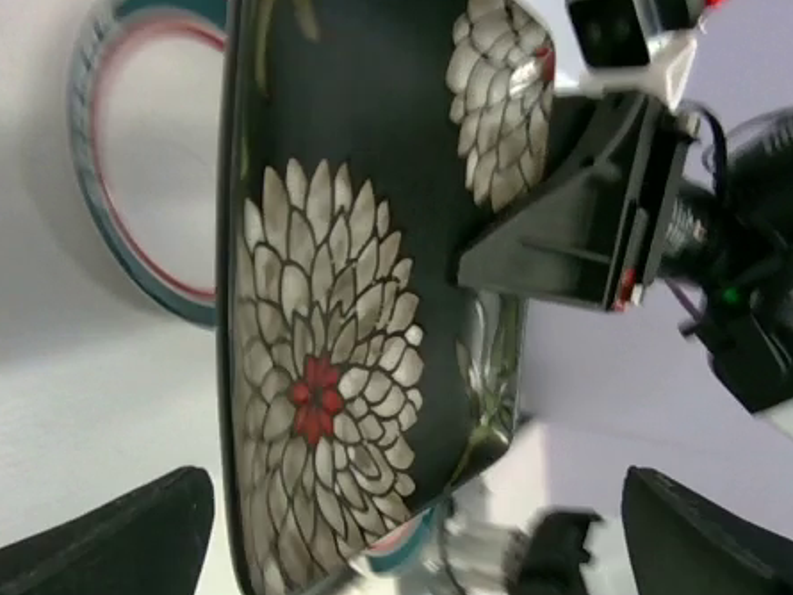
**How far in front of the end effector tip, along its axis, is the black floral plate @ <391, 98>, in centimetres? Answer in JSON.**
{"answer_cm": 12.9}

